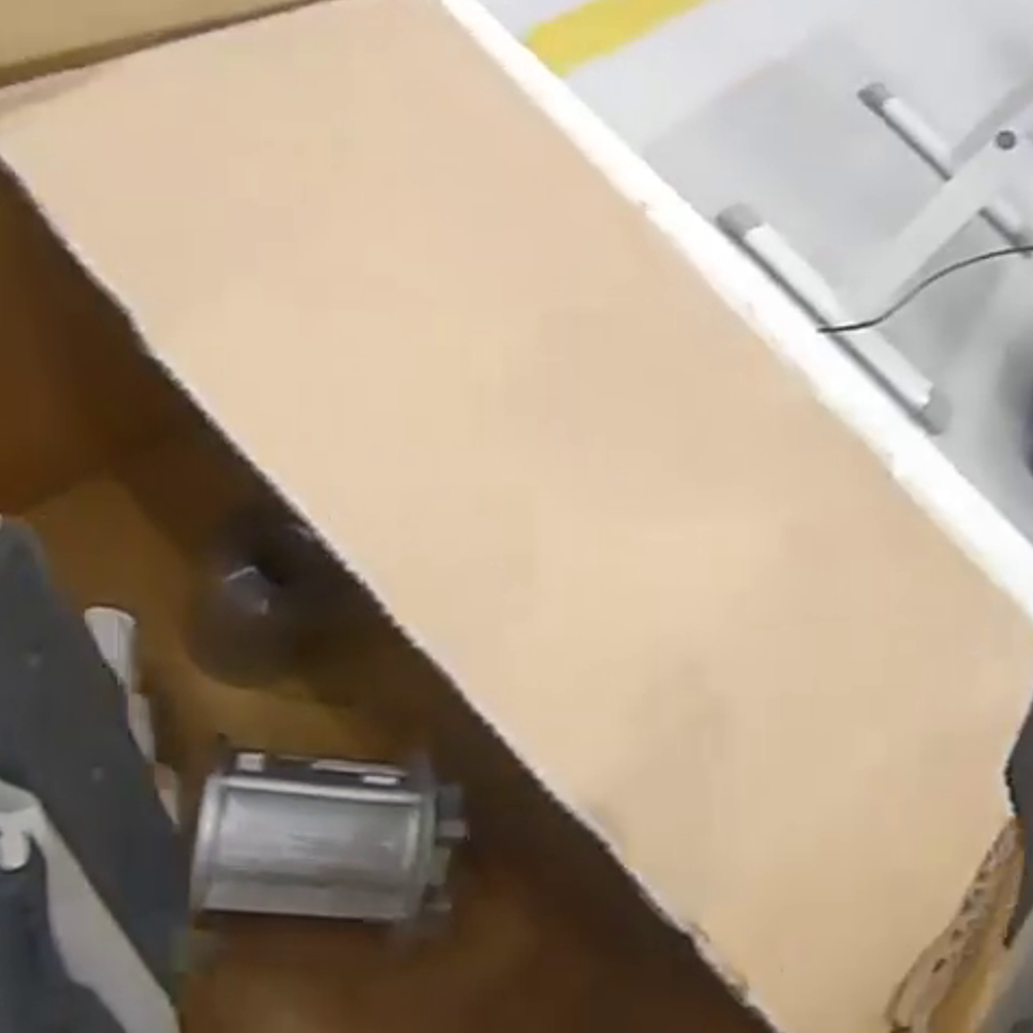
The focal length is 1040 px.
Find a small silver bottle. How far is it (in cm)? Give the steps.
Location: (322, 847)
Edge pixels: (322, 918), (333, 760)
Size in pixels = sqrt((333 - 322)**2 + (918 - 760)**2) = 158 px
Real size ~ 3.9 cm
Depth = focal length * real size / size in pixels = 1040 * 3.9 / 158 = 25.7 cm
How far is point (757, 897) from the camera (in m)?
0.18
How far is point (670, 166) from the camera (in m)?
1.76
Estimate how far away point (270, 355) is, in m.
0.18
